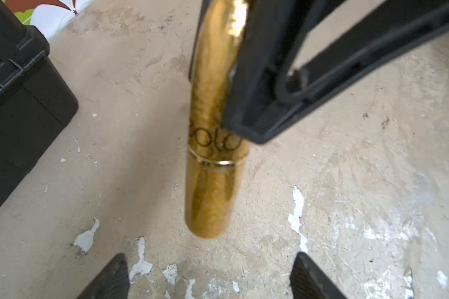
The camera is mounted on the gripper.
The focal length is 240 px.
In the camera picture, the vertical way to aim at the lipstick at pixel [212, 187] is up.
